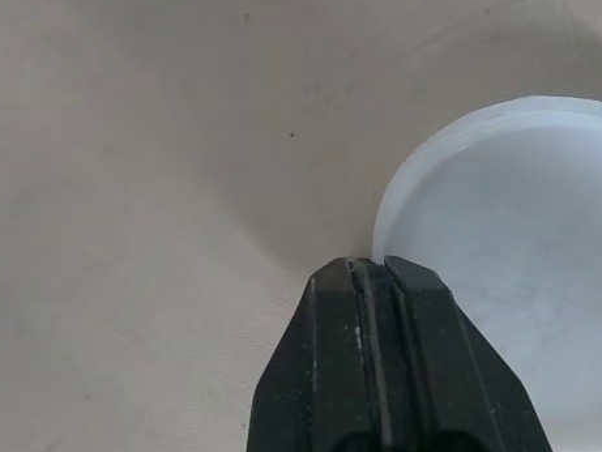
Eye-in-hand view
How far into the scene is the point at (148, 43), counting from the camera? About 10.4 cm.
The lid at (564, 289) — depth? Maybe 9.1 cm.
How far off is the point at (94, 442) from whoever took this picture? Somewhere near 11.1 cm.
